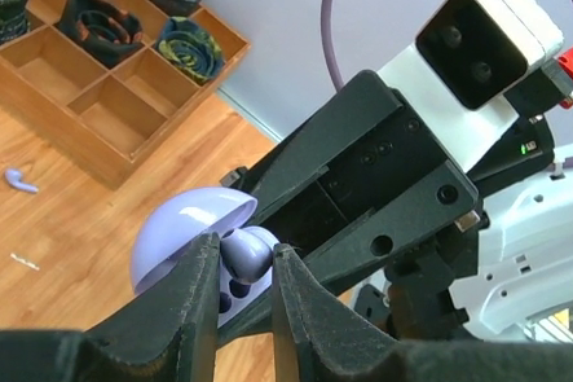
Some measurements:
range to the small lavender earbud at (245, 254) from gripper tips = 1cm.
